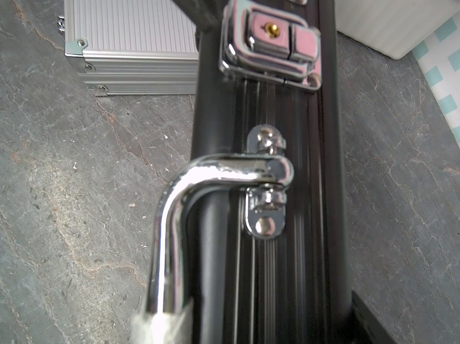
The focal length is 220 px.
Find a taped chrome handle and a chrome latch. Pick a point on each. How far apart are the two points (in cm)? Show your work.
Taped chrome handle: at (213, 172), depth: about 6.5 cm
Chrome latch: at (270, 43), depth: about 7.9 cm
Gap across the image: about 4.7 cm
Depth gap = 7.9 - 6.5 = 1.4 cm
Total distance = sqrt(gap across the image^2 + depth gap^2) = sqrt(4.7^2 + 1.4^2) = 4.9 cm
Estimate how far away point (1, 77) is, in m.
0.25
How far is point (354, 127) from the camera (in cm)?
36.2
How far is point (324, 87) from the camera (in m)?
0.09
